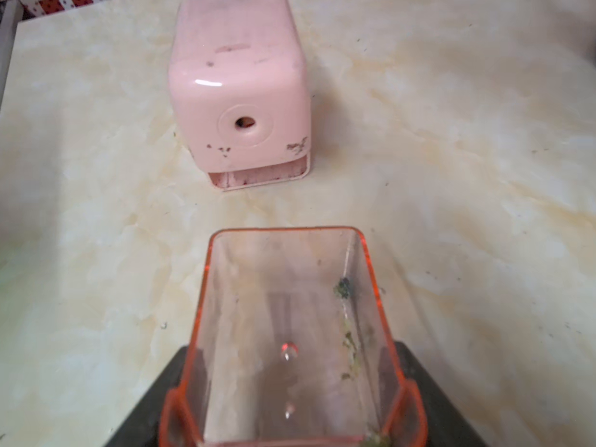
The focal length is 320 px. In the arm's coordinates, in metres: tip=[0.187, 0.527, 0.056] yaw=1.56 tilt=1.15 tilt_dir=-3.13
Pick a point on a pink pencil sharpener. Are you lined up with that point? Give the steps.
Pink pencil sharpener: pixel (241, 87)
Where the gripper would land if lowered vertically: (296, 396)
Offset right in the picture ≈ -0.017 m
Offset up in the picture ≈ 0.080 m
Picture right, in the arm's axes = (cos(yaw), sin(yaw)) = (cos(1.56), sin(1.56)) = (0.011, 1.000)
Picture up, in the arm's axes = (-sin(yaw), cos(yaw)) = (-1.000, 0.011)
Move = offset right * picture right + offset up * picture up = -0.017 * (0.011, 1.000) + 0.080 * (-1.000, 0.011) = (-0.080, -0.016) m
Goal = tip + move = (0.187, 0.527) + (-0.080, -0.016) = (0.107, 0.511) m
Distance to move = sqrt((-0.080)^2 + (-0.016)^2) = 0.082 m
Lined up (within 0.02 m)? 0.082 >= 0.02, so no
